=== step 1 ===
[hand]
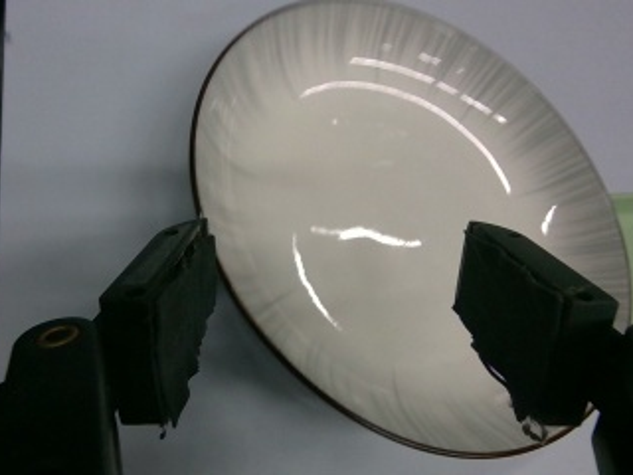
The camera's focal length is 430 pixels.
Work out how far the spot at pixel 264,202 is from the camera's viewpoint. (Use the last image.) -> 163 mm
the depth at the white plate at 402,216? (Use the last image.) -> 186 mm
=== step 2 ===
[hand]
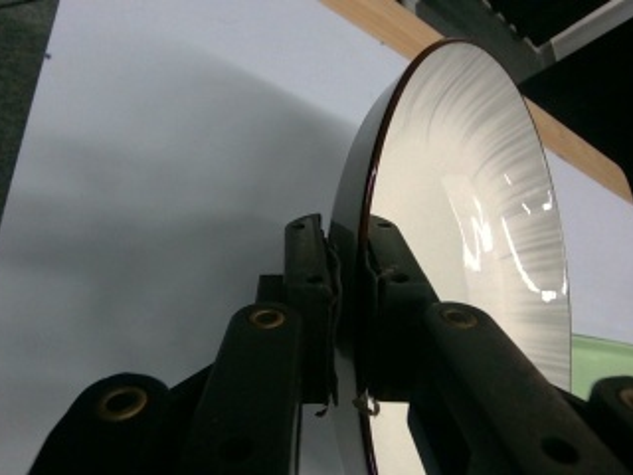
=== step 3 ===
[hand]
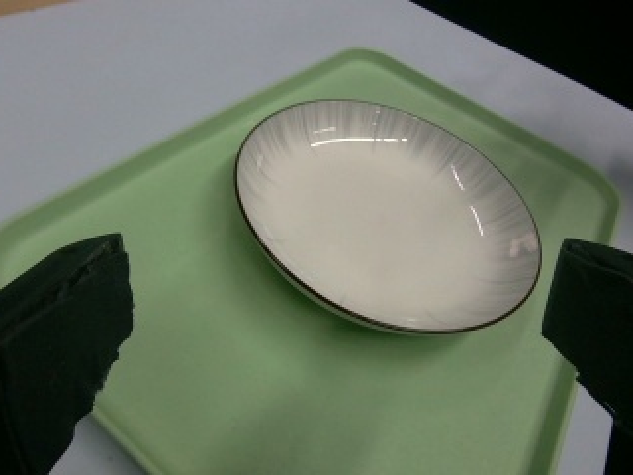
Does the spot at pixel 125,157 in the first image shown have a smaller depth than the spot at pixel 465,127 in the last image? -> Yes
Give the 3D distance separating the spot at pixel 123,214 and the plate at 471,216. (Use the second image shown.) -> 157 mm
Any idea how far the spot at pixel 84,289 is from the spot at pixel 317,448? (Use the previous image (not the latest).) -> 113 mm
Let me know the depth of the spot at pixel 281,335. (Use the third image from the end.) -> 141 mm
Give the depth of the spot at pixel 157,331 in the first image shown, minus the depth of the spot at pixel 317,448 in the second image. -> -116 mm
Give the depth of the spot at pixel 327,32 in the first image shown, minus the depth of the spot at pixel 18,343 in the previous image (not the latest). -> 56 mm
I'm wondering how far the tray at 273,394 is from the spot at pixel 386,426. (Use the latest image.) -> 53 mm
